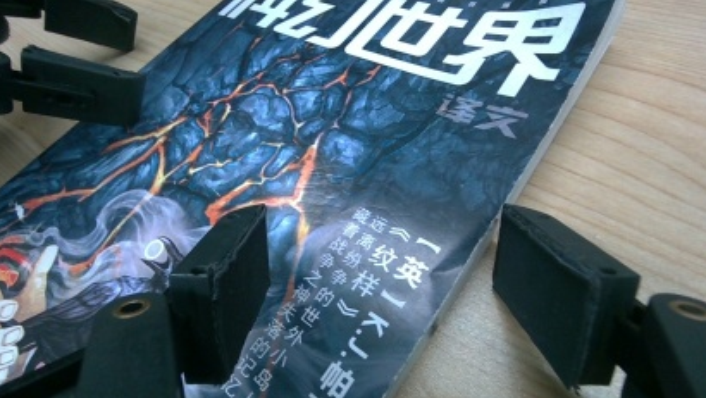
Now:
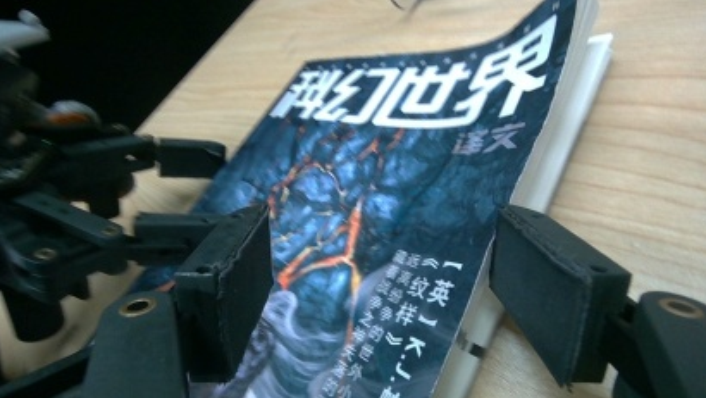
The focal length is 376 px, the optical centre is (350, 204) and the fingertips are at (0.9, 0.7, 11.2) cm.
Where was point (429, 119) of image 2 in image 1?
[412, 63]
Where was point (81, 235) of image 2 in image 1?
out of view
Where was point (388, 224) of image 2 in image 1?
[349, 173]
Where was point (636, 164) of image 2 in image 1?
[610, 156]
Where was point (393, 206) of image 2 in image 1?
[358, 153]
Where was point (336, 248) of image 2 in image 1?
[283, 188]
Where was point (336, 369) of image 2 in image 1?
[270, 329]
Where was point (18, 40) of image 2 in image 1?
out of view
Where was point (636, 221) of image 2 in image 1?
[602, 214]
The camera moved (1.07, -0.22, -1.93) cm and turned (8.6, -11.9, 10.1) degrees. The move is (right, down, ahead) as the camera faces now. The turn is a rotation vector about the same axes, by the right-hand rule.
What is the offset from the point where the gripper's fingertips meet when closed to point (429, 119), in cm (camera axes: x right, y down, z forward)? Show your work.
Match in image 1: (412, 63)
Lens distortion: small
Corrected for the turn = (412, 63) rotated by (-8.6, 11.9, -10.1) degrees = (469, 104)
Disparity in x = 469 - 429 = 40 px
Pixels from centre = 469 - 350 = 119 px
Depth = (focal length · move right - pixels from centre · move ahead) / disparity = (376 · 1.07 - 119 · (-1.93)) / 40 = (402.32 - (-229.67)) / 40 = 631.99 / 40 = 15.8 cm
Right of the camera = (x - centre x) · depth / focal length = (429 - 350) · 15.8 / 376 = 3.3 cm
Down from the camera = (y - centre y) · depth / focal length = (119 - 204) · 15.8 / 376 = -3.6 cm
Offset = (right, down, depth) - fingertips = (3.3, -3.6, 15.8) - (0.9, 0.7, 11.2) = (2.4, -4.3, 4.6) cm
Between the fingers? no
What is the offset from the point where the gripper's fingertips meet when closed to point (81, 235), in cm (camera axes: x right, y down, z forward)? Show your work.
Match in image 1: out of view, so can't triangulate
Depth ≈ 14.3 cm
Right of the camera = (x - centre x) · depth / focal length = (81 - 350) · 14.3 / 376 = -10.2 cm
Down from the camera = (y - centre y) · depth / focal length = (235 - 204) · 14.3 / 376 = 1.2 cm
Offset = (right, down, depth) - fingertips = (-10.2, 1.2, 14.3) - (0.9, 0.7, 11.2) = (-11.1, 0.5, 3.1) cm
Between the fingers? no
